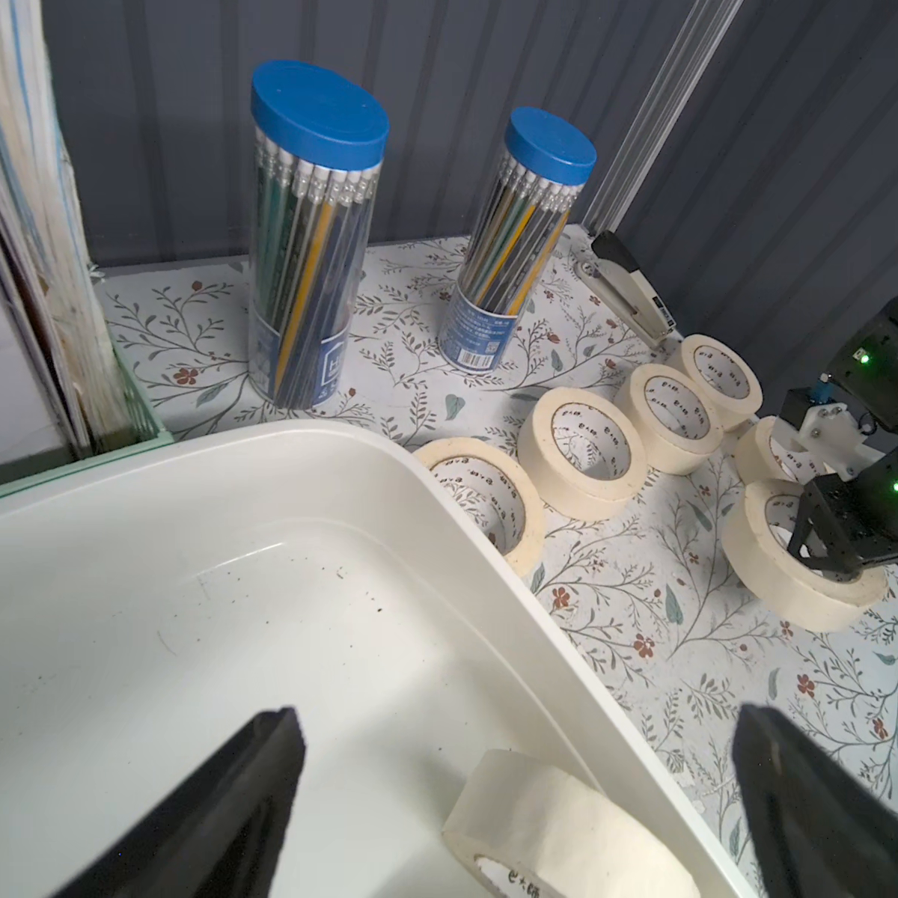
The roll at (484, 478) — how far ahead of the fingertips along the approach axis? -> ~28.5 cm
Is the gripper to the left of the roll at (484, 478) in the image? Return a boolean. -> false
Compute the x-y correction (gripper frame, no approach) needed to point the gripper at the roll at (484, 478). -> left by 2.1 cm, down by 11.3 cm
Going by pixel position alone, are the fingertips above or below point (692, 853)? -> above
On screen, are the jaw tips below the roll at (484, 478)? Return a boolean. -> true
